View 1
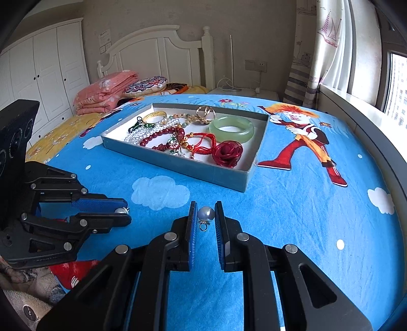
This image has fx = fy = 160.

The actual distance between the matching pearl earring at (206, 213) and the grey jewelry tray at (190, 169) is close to 8.2 cm.
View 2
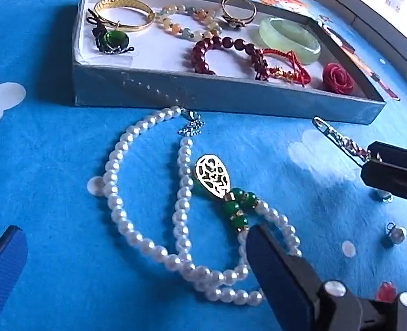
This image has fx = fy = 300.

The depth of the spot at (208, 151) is 18.6 cm.
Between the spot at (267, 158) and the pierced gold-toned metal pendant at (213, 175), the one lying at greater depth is the spot at (267, 158).
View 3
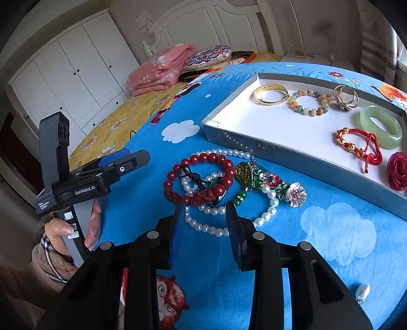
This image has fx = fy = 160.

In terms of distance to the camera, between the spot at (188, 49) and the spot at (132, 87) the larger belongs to the spot at (132, 87).
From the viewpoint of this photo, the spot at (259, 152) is 15.6 cm away.
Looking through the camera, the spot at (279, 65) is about 31.5 cm away.
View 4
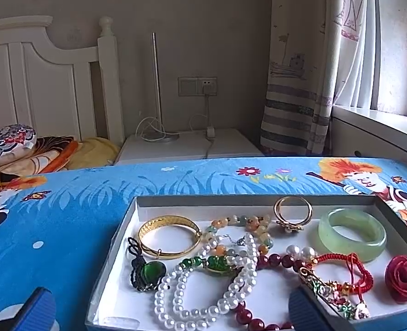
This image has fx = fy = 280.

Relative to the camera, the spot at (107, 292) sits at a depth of 17.5 cm.
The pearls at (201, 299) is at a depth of 19.7 cm.
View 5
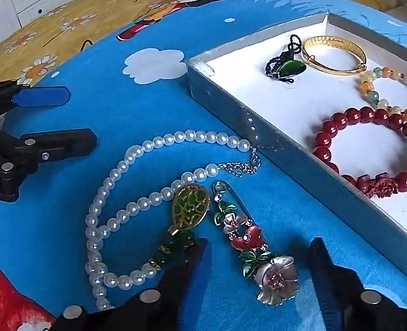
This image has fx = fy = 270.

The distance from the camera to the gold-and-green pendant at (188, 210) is 14.0 cm.
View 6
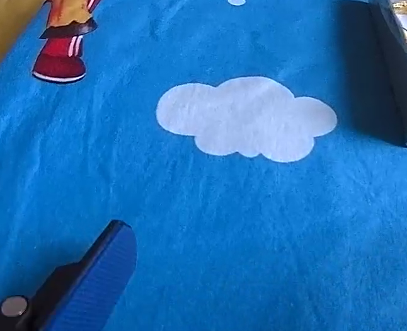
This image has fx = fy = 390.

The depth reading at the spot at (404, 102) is 18.3 cm.
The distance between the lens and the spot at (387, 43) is 21.5 cm.
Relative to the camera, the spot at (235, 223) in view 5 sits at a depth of 13.1 cm.
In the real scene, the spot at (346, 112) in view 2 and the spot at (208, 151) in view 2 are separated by 15.2 cm, point to point.
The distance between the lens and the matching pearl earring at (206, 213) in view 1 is 11.8 cm.
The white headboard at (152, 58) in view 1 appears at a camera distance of 117.9 cm.
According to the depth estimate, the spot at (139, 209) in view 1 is 16.7 cm from the camera.
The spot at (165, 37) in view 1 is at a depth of 100.5 cm.
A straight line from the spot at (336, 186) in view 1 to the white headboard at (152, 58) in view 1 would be 163.3 cm long.
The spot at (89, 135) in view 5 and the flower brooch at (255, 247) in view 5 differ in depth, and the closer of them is the flower brooch at (255, 247) in view 5.
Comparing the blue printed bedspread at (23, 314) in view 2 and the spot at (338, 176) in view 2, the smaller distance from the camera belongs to the blue printed bedspread at (23, 314) in view 2.
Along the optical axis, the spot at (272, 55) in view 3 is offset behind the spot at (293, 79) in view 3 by 61.4 cm.
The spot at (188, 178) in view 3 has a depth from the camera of 17.5 cm.
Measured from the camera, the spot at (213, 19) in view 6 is 24.6 cm away.
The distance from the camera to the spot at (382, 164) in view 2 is 17.0 cm.
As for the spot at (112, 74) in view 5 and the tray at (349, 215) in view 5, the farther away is the spot at (112, 74) in view 5.
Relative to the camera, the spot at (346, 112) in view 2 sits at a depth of 24.9 cm.
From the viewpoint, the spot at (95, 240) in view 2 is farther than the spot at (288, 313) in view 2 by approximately 4.8 cm.
